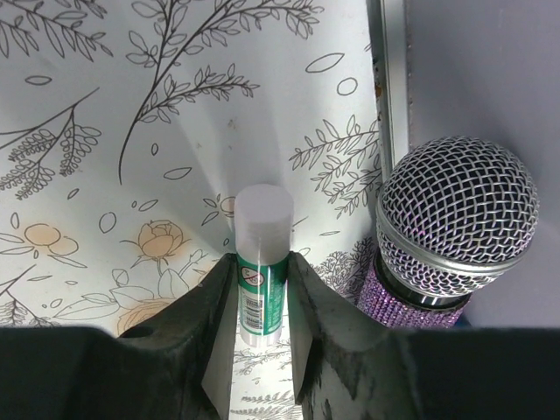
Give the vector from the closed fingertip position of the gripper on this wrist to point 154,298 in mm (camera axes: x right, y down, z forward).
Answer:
(-47, 18, 10)

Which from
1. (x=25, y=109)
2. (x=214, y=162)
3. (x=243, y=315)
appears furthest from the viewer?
(x=243, y=315)

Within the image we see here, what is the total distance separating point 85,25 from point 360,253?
13.6cm

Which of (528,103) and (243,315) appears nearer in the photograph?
(528,103)

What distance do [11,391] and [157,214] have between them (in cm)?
10.4

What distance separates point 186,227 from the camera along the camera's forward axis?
0.449 ft

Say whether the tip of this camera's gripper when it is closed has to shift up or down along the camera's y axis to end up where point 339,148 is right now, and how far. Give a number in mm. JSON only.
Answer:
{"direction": "up", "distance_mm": 41}

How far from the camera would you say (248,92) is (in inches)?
4.29

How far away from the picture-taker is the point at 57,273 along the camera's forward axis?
0.136 metres

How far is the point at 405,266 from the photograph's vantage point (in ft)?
0.427

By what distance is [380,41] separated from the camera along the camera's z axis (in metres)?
0.112

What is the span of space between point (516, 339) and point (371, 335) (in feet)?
0.126

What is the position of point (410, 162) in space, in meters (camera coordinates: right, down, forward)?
(0.043, -0.016, 0.126)

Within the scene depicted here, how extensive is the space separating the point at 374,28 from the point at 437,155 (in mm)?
43

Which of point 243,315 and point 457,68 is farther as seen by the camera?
point 243,315

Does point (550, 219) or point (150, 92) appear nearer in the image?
point (150, 92)

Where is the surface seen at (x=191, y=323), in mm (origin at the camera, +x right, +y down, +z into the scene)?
(-19, 24, 78)

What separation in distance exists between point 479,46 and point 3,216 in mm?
154

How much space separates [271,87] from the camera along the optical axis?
110 millimetres

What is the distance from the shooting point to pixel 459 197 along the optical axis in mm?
112

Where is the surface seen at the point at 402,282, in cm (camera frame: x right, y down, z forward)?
(4.5, 2.7, 14.1)

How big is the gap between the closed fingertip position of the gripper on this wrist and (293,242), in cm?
1.7

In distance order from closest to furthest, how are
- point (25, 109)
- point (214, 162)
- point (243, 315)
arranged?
point (25, 109) < point (214, 162) < point (243, 315)

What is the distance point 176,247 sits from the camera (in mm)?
142

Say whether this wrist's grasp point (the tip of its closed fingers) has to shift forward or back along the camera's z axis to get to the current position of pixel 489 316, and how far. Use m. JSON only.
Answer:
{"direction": "forward", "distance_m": 0.041}

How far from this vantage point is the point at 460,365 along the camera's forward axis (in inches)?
1.24

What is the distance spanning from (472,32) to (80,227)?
13.7cm
